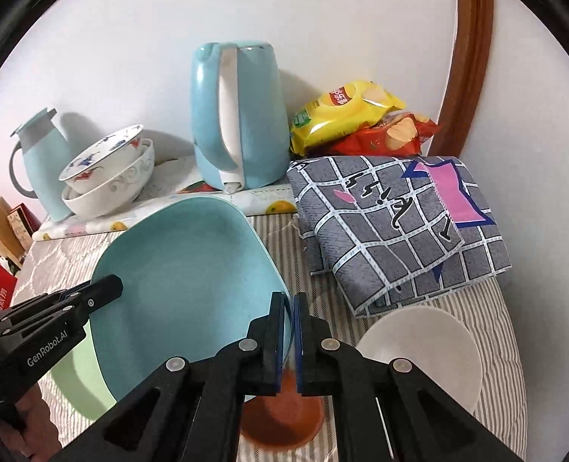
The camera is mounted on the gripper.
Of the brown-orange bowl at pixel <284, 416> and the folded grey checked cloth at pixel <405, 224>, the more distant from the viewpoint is the folded grey checked cloth.
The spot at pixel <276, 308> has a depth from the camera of 4 inches.
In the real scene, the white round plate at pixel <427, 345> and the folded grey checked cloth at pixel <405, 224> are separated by 5 inches, point to point.
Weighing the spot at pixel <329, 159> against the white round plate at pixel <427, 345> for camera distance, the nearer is the white round plate at pixel <427, 345>.
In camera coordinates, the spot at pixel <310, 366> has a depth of 3 inches.
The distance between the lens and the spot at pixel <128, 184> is 11 inches.
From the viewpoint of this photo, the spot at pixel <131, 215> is 11 inches away.
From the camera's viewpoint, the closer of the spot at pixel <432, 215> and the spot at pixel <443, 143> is the spot at pixel <432, 215>.
